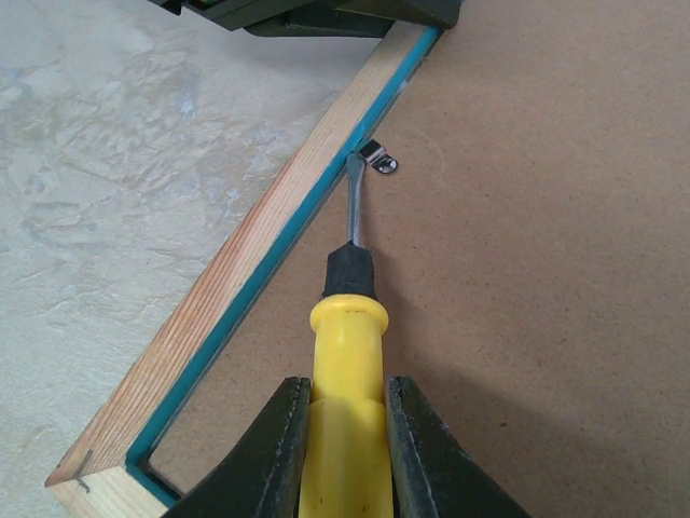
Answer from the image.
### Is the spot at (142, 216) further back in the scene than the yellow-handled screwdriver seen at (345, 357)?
yes

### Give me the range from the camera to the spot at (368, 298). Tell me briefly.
0.097 m or so.

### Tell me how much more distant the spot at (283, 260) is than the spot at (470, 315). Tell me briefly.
Around 0.022 m deeper.

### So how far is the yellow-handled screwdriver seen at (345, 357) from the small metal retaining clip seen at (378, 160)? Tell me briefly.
Approximately 0.085 m.

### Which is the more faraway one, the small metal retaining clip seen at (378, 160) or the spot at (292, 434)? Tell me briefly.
The small metal retaining clip seen at (378, 160).

